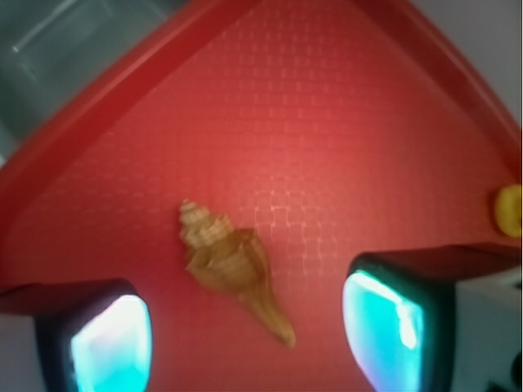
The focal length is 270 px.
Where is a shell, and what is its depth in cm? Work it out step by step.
Location: (227, 260)
Endpoints: (226, 291), (261, 242)
Span in the image = sqrt((261 - 226)^2 + (291 - 242)^2) = 60 px
Actual span: about 2.5 cm
Depth = focal length * actual span / span in the image = 270 * 2.5 / 60 = 11.2 cm
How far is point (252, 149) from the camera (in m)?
0.146
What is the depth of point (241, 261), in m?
0.109
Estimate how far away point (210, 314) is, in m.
0.133
